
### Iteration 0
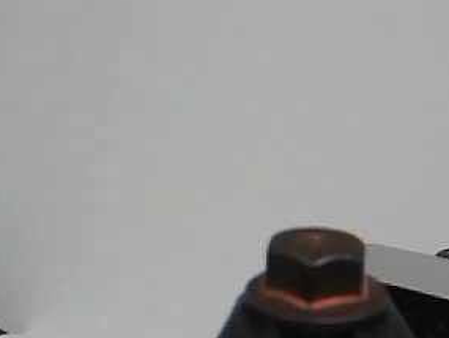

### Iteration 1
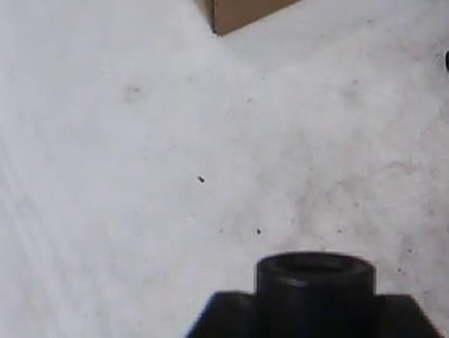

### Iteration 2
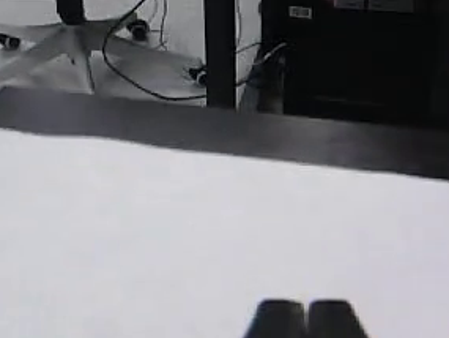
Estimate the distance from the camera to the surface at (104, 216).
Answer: approximately 0.460 m
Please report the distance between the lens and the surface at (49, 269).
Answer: approximately 0.426 m
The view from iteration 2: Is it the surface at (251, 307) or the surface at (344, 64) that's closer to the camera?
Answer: the surface at (251, 307)
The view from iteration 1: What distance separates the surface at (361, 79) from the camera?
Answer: approximately 0.344 m
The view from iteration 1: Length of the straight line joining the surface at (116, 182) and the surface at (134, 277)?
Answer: approximately 0.042 m
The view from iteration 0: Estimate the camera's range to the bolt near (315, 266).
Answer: approximately 0.103 m
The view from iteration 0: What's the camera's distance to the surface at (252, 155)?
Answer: approximately 0.713 m
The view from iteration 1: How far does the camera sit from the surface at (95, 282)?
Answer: approximately 0.315 m
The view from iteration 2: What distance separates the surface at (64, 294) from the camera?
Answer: approximately 0.411 m
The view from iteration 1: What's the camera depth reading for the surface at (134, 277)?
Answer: approximately 0.315 m
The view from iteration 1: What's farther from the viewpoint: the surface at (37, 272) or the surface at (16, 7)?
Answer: the surface at (16, 7)
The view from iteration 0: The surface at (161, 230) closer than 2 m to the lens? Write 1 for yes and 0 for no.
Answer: 1
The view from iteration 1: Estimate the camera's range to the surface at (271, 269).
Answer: approximately 0.109 m
